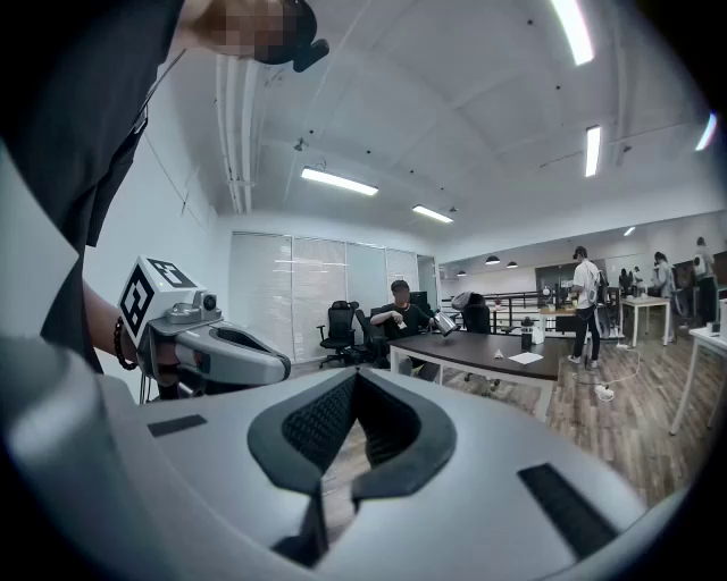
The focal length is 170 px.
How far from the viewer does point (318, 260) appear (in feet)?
10.844

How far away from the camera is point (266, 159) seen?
2240mm

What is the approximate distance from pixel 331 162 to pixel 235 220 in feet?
6.606

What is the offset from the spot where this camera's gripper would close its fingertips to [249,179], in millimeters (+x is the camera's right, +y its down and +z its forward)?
(-1457, -1456, 1705)

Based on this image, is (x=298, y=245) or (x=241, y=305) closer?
(x=241, y=305)

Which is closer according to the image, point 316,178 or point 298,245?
point 316,178

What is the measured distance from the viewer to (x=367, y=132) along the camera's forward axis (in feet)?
7.284

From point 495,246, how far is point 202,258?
6073 millimetres

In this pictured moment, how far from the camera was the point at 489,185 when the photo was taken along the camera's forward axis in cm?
329.1

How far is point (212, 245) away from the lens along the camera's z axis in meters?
2.328

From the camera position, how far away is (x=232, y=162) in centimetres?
140.1

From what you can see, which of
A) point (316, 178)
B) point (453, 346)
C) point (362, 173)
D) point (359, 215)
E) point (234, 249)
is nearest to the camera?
point (453, 346)

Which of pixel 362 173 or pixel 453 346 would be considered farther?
pixel 362 173

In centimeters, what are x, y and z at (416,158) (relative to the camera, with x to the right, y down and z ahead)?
(108.5, -248.4, 278.8)

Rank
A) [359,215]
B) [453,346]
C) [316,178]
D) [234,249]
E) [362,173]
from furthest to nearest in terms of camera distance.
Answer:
[359,215]
[362,173]
[234,249]
[316,178]
[453,346]

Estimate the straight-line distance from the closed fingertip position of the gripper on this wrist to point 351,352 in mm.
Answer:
2974

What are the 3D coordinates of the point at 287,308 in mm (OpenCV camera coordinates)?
(-1311, 401, 2950)

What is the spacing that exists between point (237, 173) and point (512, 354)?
3286 millimetres

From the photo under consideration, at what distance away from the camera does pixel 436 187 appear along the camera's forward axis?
370.3cm

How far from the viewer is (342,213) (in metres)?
3.617

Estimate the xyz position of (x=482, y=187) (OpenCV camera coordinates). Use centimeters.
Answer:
(309.8, -250.4, 346.5)

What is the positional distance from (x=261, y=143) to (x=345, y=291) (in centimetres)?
303.7

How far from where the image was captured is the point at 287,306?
295.1 cm

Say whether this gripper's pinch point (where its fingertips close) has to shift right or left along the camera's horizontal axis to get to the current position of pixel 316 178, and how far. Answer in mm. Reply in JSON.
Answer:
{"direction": "left", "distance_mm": 607}

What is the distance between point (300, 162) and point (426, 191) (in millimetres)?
2872

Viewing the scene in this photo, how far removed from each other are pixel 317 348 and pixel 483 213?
524.0cm

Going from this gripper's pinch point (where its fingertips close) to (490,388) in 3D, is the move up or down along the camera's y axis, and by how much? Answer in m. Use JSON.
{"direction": "down", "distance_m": 1.209}
